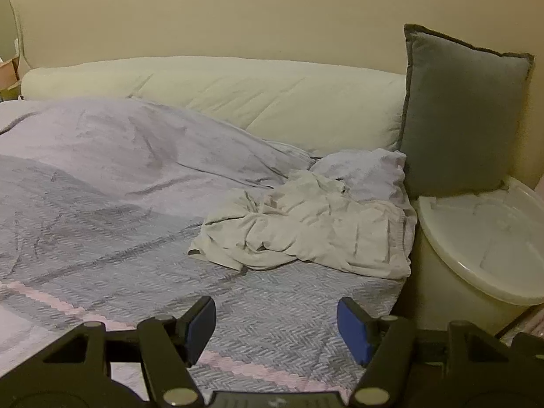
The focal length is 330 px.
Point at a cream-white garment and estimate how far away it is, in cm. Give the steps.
Location: (308, 218)
Edges: (208, 216), (405, 228)
Size in the image = √((405 − 208)² + (228 − 216)²) = 197 px
True size ≈ 40.5 cm
Distance from the camera = focal length × true size / size in the image = 330 × 40.5 / 197 = 67.8 cm
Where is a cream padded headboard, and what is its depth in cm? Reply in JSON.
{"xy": [321, 108], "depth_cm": 74.7}
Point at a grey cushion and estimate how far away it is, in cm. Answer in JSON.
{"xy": [464, 99], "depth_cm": 60.0}
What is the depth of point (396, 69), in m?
0.746
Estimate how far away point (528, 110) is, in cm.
64.8
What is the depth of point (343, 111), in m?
0.737
